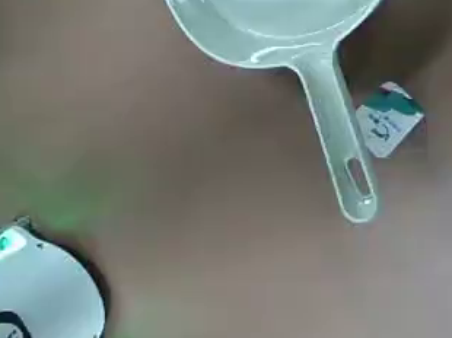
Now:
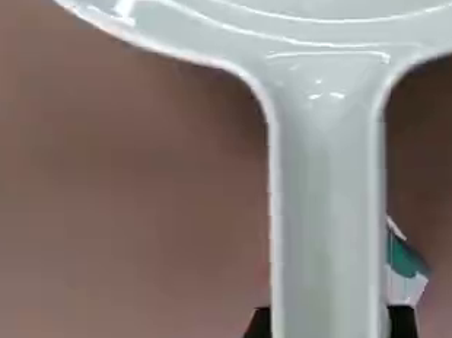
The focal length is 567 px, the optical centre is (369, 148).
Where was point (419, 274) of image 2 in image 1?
[417, 113]
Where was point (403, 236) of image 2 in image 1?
[407, 97]
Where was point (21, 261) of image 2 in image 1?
[256, 158]
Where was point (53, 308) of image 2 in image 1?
[275, 174]
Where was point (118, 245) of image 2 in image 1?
[292, 138]
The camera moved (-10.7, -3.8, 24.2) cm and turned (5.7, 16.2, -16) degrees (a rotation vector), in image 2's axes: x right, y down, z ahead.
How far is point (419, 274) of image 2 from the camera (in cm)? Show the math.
Match in image 1: (417, 113)
Lens distortion: small
Without the rotation = (417, 113) rotated by (-5.7, -16.2, 16) degrees = (257, 161)
Disparity in x = 257 - 419 = -162 px
Pixels from centre = 257 - 369 = -112 px
Depth = (focal length · move right - pixels from centre · move ahead) / disparity = (567 · (-10.7) - (-112) · 24.2) / (-162) = (-6066.9 - (-2710.4)) / (-162) = -3356.5 / (-162) = 20.7 cm
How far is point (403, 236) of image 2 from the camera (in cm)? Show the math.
Match in image 1: (407, 97)
Lens distortion: small
Without the rotation = (407, 97) rotated by (-5.7, -16.2, 16) degrees = (252, 143)
Disparity in x = 252 - 403 = -151 px
Pixels from centre = 252 - 369 = -117 px
Depth = (focal length · move right - pixels from centre · move ahead) / disparity = (567 · (-10.7) - (-117) · 24.2) / (-151) = (-6066.9 - (-2831.4)) / (-151) = -3235.5 / (-151) = 21.4 cm
